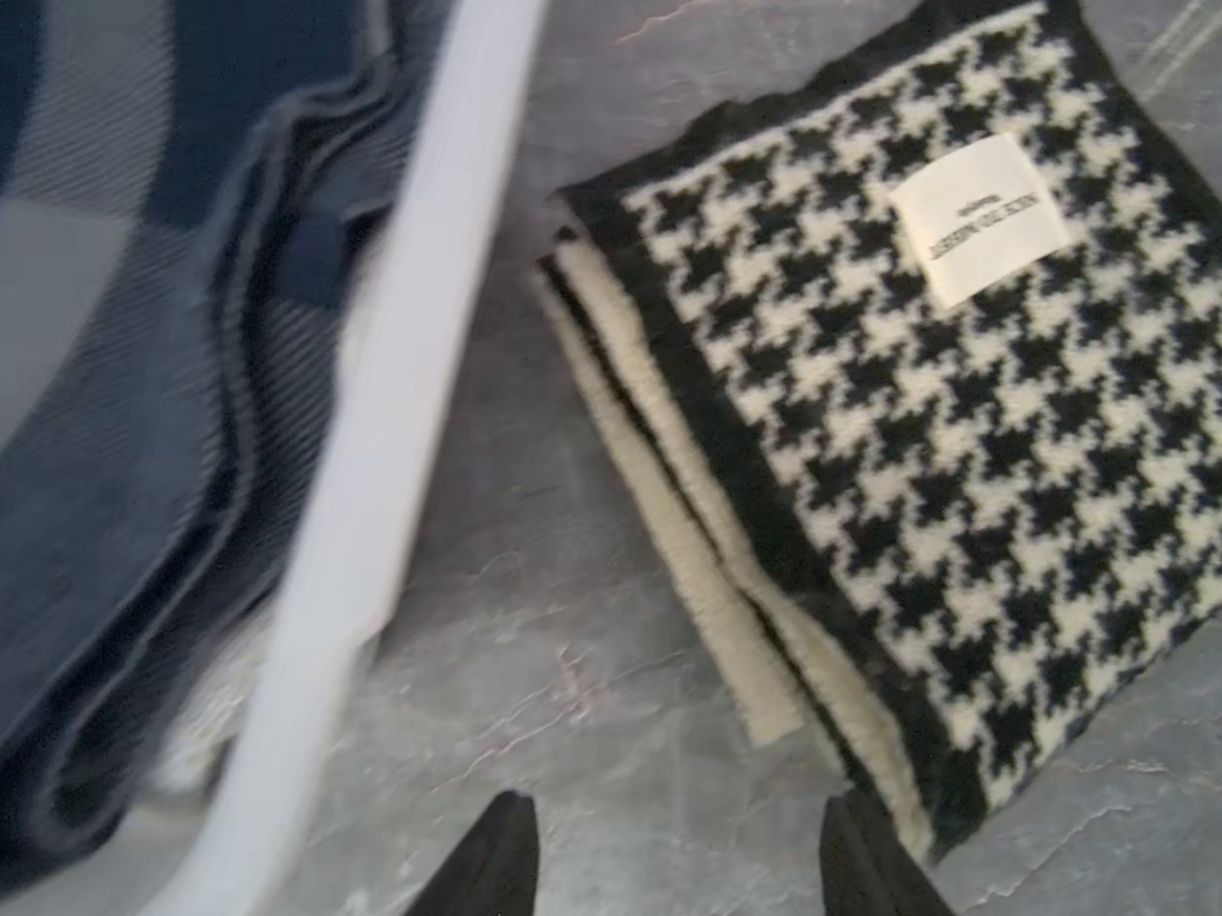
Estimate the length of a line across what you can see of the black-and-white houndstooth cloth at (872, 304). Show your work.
True span ~ 20.4 cm
Edges: (729, 101), (1136, 677)
Apparent span = sqrt((1136 - 729)**2 + (677 - 101)**2) = 705 px
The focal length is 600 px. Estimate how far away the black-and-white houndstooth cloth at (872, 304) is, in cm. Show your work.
Distance = focal length * true span / apparent span = 600 * 20.4 / 705 = 17.4 cm
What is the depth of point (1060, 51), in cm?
20.2
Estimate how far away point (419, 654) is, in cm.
19.3
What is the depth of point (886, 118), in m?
0.20
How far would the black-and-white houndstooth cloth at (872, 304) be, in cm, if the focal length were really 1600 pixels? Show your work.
Distance = focal length * true span / apparent span = 1600 * 20.4 / 705 = 46.3 cm
